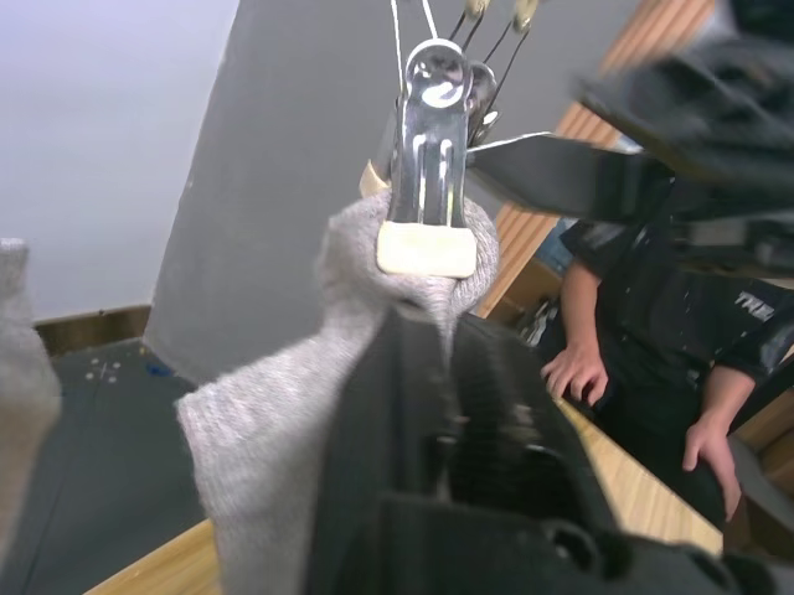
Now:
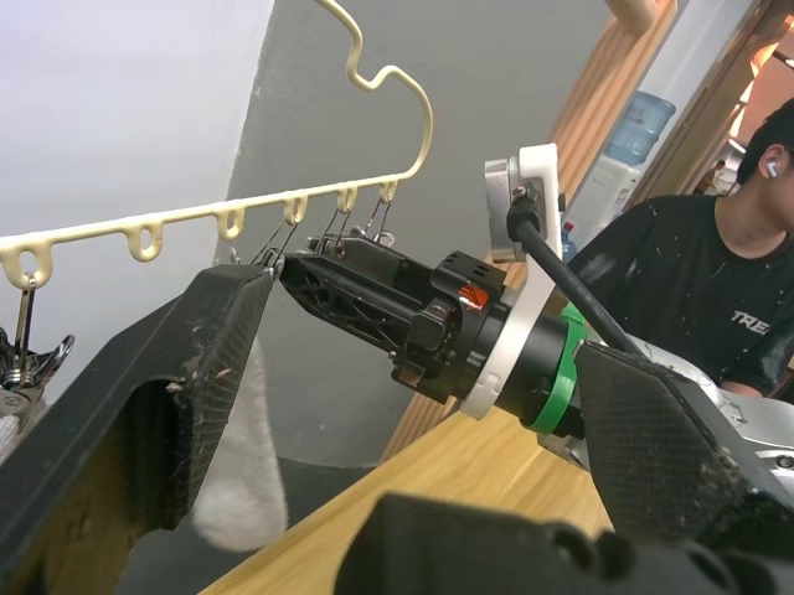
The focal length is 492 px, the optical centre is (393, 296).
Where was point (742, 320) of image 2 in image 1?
[746, 303]
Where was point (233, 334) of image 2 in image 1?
on the gripper
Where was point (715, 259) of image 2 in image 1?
hidden
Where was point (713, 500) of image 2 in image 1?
on the gripper
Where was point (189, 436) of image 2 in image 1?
on the gripper
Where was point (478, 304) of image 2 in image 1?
moved
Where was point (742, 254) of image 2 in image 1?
hidden
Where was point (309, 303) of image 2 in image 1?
moved
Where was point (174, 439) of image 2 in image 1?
on the gripper
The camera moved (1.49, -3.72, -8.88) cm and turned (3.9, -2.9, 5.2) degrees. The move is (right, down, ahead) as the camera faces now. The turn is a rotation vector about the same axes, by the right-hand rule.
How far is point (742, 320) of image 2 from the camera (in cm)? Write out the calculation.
In image 1: (746, 303)
Lens distortion: too large to triangulate
Depth: about 93.8 cm
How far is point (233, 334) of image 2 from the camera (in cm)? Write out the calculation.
In image 1: it moves with the camera, so can't triangulate
Depth: about 7.5 cm
